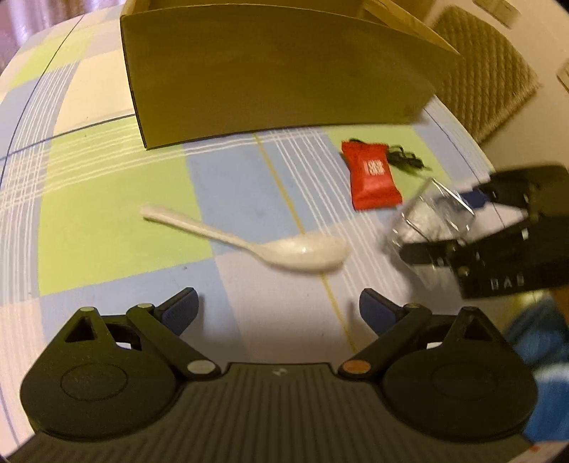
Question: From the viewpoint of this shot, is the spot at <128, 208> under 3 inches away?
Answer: no

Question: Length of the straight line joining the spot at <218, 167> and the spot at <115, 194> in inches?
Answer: 3.6 inches

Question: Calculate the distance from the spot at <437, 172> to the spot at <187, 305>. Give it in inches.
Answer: 12.1 inches

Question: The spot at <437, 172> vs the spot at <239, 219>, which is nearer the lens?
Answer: the spot at <239, 219>

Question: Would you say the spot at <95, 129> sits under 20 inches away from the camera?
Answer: yes

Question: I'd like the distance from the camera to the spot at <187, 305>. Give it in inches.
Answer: 4.9 inches

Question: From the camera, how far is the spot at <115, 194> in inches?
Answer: 7.3 inches

